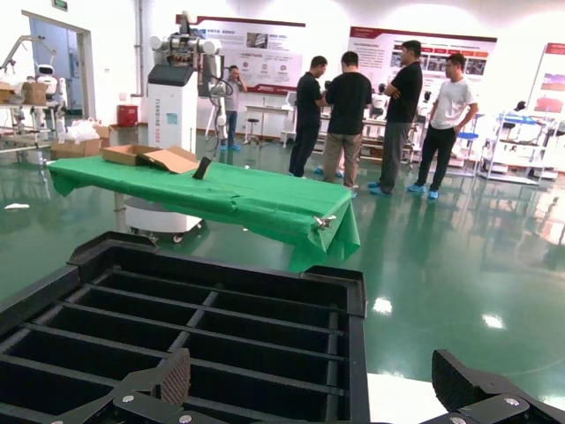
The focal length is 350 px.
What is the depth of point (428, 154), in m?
4.202
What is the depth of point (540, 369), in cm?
162.2
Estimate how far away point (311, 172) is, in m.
4.904
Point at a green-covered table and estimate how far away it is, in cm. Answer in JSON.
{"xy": [222, 199], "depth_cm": 89.2}
